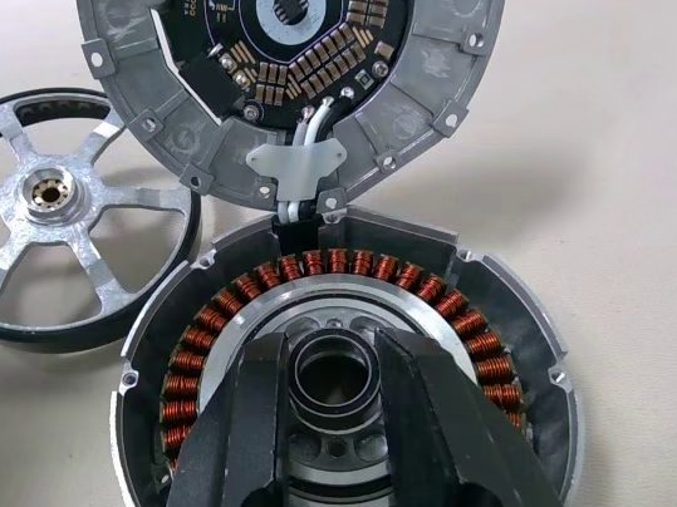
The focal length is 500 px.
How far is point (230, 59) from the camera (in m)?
0.115
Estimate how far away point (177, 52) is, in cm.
11.4
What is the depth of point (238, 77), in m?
0.117
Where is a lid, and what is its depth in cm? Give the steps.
Location: (214, 77)
Opposite edges: (111, 101), (469, 101)
Apparent size = 469 - 111 = 358 px
Actual size ~ 8.4 cm
Depth = focal length * actual size / apparent size = 500 * 8.4 / 358 = 11.7 cm
